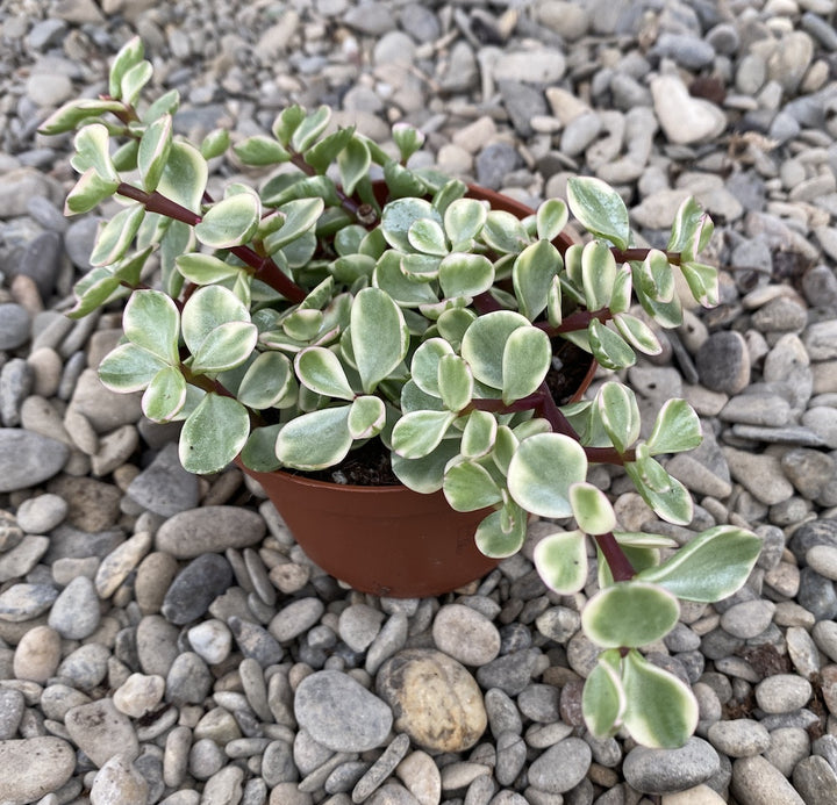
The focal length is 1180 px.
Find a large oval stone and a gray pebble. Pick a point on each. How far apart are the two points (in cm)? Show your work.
Large oval stone: at (433, 699), depth ≈ 34.4 cm
Gray pebble: at (209, 531), depth ≈ 38.7 cm
Difference across the image ≈ 8.5 cm
Depth difference = 38.7 - 34.4 = 4.3 cm
Straight-line distance = sqrt(difference across the image^2 + depth difference^2) = sqrt(8.5^2 + 4.3^2) = 9.5 cm
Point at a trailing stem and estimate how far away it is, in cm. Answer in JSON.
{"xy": [242, 253], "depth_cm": 30.6}
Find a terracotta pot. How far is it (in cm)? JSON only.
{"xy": [386, 518], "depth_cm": 32.0}
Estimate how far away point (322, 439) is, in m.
0.29
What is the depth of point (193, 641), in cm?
36.2
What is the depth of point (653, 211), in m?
0.46
